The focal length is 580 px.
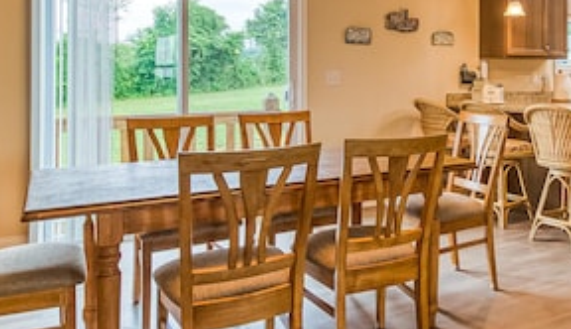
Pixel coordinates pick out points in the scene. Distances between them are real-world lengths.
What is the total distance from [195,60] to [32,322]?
2058 mm

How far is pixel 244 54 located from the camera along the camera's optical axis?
4.62m

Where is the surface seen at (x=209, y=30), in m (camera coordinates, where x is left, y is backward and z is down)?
(0.55, -4.49, -1.01)

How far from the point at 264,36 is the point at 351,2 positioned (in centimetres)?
79

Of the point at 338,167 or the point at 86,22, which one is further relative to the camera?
the point at 86,22

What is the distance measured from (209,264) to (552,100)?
481 cm

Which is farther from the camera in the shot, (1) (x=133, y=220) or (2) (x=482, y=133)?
(2) (x=482, y=133)

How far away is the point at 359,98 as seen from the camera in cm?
490

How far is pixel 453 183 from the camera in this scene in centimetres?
326

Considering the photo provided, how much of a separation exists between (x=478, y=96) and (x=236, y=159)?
4023mm

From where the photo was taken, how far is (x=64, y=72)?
13.2ft

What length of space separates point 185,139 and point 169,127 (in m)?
0.27

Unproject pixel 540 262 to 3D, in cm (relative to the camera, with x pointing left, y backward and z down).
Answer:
(-155, -339, 60)

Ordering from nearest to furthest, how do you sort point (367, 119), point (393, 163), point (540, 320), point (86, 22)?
point (393, 163) < point (540, 320) < point (86, 22) < point (367, 119)

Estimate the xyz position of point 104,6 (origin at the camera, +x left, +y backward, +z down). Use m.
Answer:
(1.14, -4.02, -1.04)

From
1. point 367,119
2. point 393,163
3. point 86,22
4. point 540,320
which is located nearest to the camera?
point 393,163

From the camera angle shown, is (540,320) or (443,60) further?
(443,60)

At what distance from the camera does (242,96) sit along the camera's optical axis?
465 cm

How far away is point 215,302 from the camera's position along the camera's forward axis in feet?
6.49

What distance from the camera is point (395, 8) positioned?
4.94 metres

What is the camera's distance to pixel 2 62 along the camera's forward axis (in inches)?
156

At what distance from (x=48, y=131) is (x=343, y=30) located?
2.24 metres

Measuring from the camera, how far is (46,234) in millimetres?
4094
